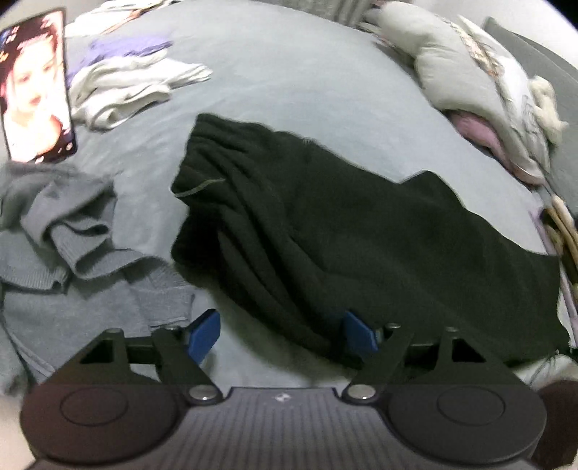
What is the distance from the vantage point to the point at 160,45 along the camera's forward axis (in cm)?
41.9

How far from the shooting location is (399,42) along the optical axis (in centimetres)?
83.6

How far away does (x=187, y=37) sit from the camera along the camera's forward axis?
19.51 inches

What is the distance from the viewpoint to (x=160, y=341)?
85mm

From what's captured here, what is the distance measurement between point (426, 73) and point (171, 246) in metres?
0.98

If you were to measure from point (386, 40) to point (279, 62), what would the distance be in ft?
3.74

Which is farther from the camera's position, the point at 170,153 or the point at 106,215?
the point at 170,153

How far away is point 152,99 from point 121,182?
0.503ft

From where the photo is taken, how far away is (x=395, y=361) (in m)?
0.07

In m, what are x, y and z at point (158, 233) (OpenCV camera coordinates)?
(-0.113, -0.016, 0.225)

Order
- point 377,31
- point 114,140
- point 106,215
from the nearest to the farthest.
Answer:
point 106,215, point 114,140, point 377,31

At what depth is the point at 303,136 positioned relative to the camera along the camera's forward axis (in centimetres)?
37.0

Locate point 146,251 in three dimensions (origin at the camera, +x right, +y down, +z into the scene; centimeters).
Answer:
(-11.8, 0.0, 21.4)

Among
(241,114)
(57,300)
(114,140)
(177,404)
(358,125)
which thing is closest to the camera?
(177,404)

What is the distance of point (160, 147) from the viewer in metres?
0.28

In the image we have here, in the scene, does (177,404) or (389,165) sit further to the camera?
(389,165)

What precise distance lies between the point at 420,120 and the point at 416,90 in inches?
10.94

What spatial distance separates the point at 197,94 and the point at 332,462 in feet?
1.43

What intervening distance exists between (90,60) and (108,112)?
0.21m

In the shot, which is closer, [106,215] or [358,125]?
[106,215]

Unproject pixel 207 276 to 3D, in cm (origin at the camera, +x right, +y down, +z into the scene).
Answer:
(-6.3, 2.1, 21.7)

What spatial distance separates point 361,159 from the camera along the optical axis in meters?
0.38

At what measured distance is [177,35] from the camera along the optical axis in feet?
1.61
